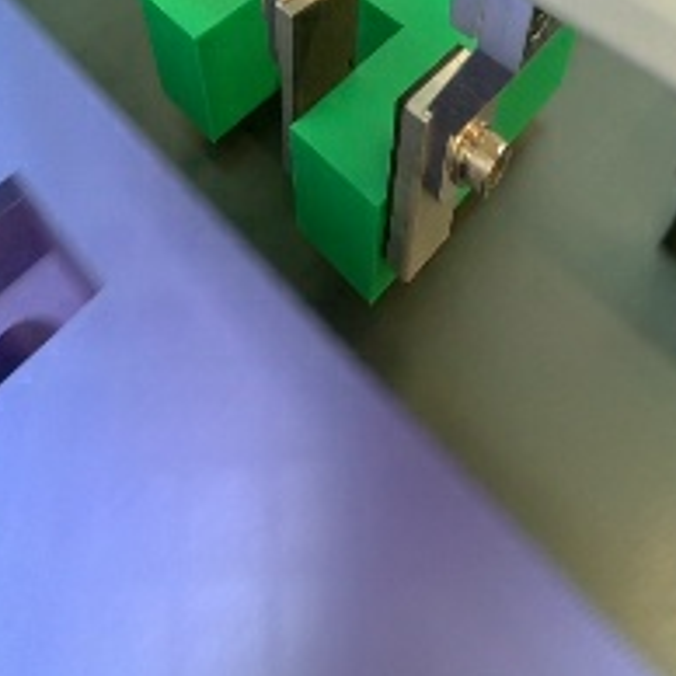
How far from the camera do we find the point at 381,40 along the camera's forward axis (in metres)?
0.173

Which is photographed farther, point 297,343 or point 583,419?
point 583,419

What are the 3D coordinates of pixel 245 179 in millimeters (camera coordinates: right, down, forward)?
(-32, -41, 186)

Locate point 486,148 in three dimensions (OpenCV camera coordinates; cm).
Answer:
(3.1, -3.0, 11.4)

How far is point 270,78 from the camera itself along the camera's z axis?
0.190 meters

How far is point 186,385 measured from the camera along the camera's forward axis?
0.093m

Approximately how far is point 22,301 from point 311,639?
92mm

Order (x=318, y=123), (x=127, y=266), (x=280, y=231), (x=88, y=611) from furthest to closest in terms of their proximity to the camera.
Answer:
(x=280, y=231)
(x=318, y=123)
(x=127, y=266)
(x=88, y=611)

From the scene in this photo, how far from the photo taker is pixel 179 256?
0.104 meters

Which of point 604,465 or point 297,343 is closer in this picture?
point 297,343

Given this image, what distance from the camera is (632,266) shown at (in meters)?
0.174

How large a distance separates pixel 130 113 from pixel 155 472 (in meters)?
0.147

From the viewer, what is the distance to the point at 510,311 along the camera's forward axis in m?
0.166

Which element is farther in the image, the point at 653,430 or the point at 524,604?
the point at 653,430

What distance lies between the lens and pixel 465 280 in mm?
170

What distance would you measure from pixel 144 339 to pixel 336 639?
50 millimetres

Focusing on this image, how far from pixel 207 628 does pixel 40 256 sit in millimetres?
86

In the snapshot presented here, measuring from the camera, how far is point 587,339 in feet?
0.531

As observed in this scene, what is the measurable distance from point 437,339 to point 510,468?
3.4 cm

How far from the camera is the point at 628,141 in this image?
19.7 centimetres

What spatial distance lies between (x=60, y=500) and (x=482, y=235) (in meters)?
0.137

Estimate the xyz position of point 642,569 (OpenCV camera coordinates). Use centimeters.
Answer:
(7.4, 4.2, 13.5)

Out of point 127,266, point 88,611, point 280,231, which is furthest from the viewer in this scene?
point 280,231
